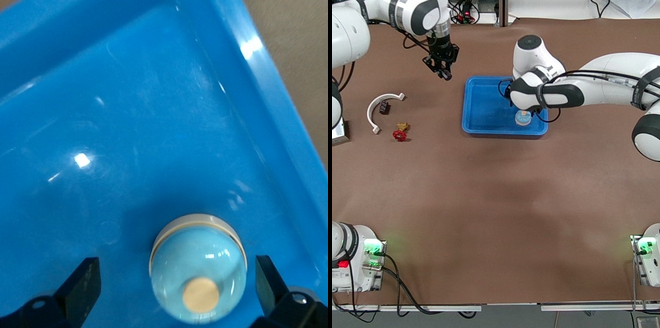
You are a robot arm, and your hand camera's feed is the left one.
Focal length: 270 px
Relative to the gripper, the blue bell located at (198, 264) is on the right.
